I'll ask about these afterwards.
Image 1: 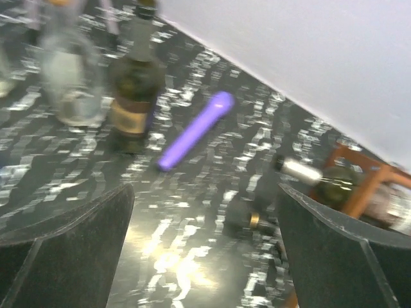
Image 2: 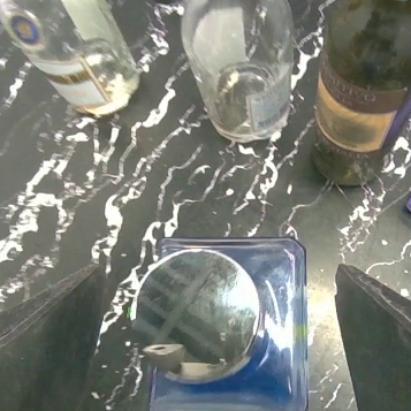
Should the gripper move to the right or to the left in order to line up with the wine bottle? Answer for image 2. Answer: right
